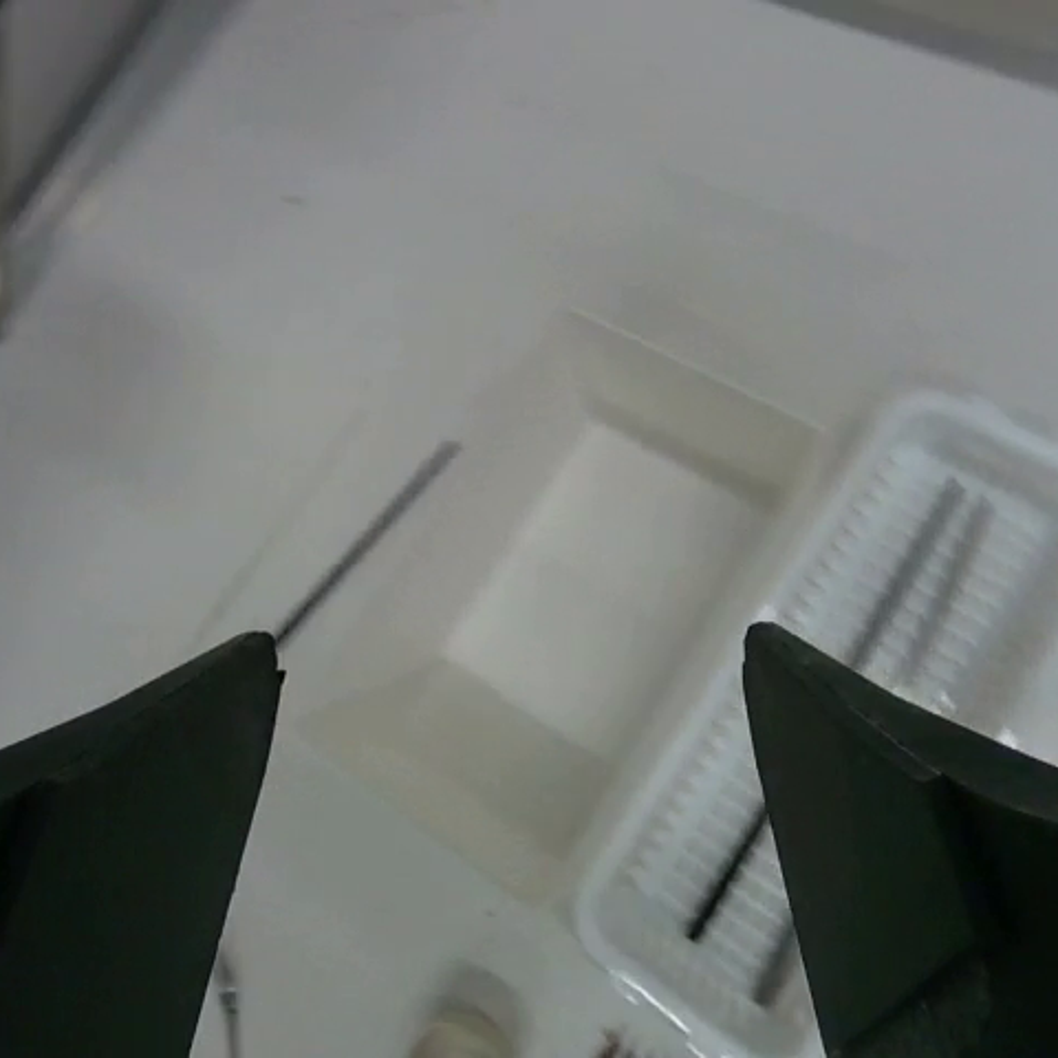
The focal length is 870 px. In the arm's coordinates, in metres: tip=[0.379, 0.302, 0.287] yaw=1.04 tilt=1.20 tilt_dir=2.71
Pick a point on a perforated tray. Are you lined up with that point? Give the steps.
Perforated tray: at (1056, 527)
Where the gripper would land, going straight down: (655, 747)
Error right in the picture ≈ 0.171 m
Error up in the picture ≈ 0.088 m
Picture right, in the arm's axes = (cos(yaw), sin(yaw)) = (cos(1.04), sin(1.04)) = (0.506, 0.862)
Picture up, in the arm's axes = (-sin(yaw), cos(yaw)) = (-0.862, 0.506)
Move = error right × picture right + error up × picture up = 0.171 × (0.506, 0.862) + 0.088 × (-0.862, 0.506) = (0.011, 0.192) m
Target = tip + move = (0.379, 0.302) + (0.011, 0.192) = (0.390, 0.494) m
Distance to move = √(0.011² + 0.192²) = 0.192 m
Lined up (within 0.02 m)? 0.192 ≥ 0.02, so no
